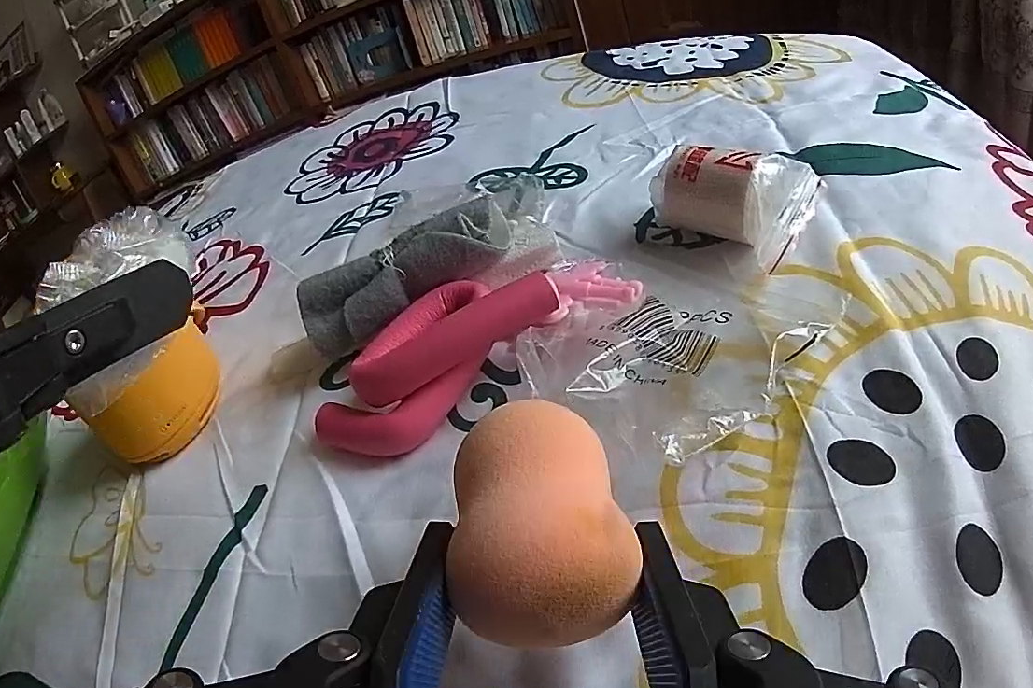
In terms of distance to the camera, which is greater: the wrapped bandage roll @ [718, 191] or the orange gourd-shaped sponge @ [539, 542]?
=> the wrapped bandage roll
